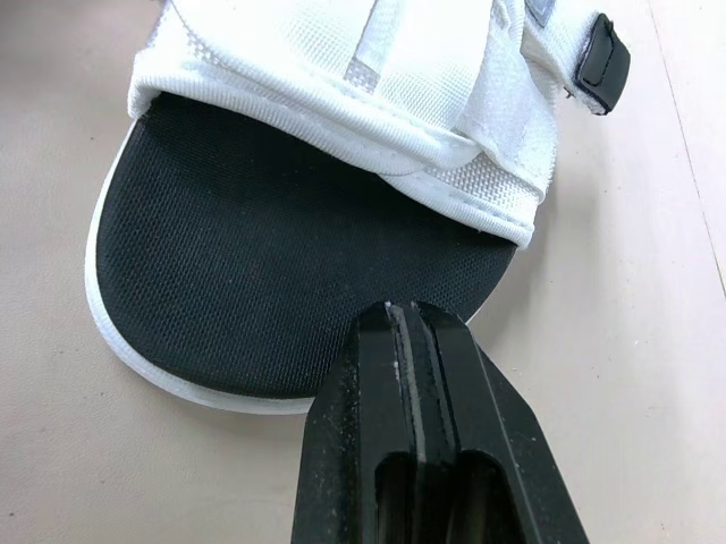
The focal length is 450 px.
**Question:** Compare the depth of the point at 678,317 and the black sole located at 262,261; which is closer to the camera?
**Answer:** I'd say the black sole located at 262,261.

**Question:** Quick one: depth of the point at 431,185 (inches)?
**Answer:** It's 4.0 inches away.

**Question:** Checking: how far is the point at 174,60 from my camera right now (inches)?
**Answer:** Roughly 3.1 inches.

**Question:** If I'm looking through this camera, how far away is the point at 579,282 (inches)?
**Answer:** I'd estimate 6.3 inches.

